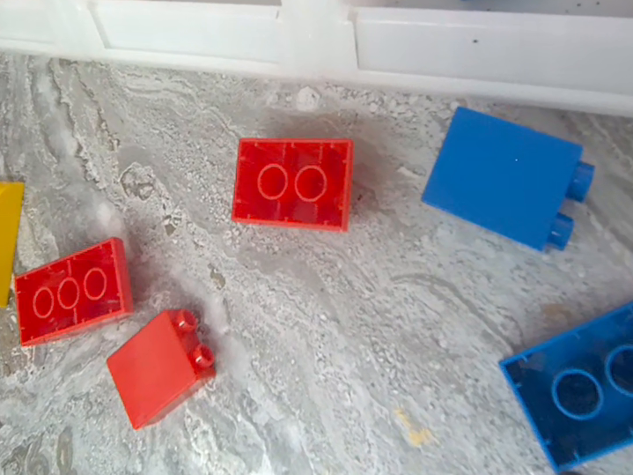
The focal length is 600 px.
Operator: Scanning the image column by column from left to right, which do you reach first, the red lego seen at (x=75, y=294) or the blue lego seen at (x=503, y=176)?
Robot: the red lego
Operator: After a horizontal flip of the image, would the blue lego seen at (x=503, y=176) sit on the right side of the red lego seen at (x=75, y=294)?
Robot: no
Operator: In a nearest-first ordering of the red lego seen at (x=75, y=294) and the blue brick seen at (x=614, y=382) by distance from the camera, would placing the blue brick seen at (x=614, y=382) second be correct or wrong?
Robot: wrong
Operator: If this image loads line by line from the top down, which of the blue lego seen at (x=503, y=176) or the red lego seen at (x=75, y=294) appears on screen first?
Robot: the blue lego
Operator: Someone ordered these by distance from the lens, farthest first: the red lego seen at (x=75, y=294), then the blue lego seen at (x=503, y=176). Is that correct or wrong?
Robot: correct
